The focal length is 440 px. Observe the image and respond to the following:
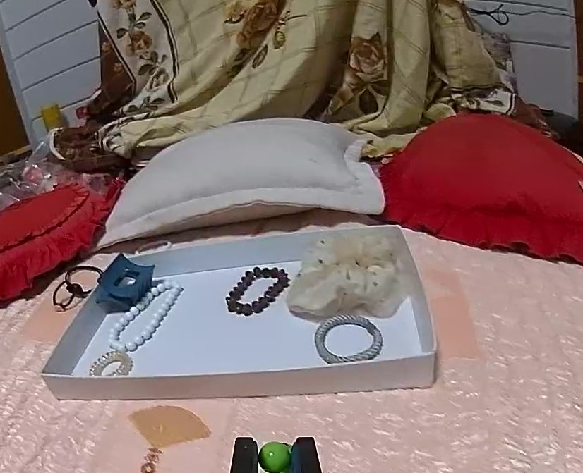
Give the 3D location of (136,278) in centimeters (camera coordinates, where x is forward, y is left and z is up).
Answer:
(48.8, 18.2, -4.5)

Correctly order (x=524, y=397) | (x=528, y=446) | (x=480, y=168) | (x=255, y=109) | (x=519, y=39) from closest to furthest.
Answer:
(x=528, y=446) < (x=524, y=397) < (x=480, y=168) < (x=255, y=109) < (x=519, y=39)

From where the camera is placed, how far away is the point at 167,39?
1.099m

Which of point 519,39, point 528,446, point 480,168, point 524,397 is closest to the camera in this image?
point 528,446

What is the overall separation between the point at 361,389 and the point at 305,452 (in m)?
0.213

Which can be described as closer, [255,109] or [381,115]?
[255,109]

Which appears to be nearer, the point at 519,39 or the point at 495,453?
the point at 495,453

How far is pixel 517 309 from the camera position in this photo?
0.369 metres

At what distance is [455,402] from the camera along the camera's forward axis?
283 mm

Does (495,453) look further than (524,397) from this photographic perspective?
No

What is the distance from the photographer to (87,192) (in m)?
0.657

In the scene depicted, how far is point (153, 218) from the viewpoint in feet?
1.927

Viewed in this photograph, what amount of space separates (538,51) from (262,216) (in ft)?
3.430

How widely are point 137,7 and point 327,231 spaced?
96.2 centimetres

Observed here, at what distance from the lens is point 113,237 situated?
1.926ft

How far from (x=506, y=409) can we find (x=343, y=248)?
232 mm

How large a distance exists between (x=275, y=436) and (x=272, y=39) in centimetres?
96.8

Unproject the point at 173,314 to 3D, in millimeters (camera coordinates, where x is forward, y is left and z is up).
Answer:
(438, 124, -80)

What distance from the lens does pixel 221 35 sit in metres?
1.028

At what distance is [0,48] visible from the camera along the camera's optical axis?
119.1 centimetres

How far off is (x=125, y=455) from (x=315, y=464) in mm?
247

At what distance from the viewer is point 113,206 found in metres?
0.615

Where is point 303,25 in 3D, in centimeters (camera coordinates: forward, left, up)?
(92.8, -3.5, 49.6)
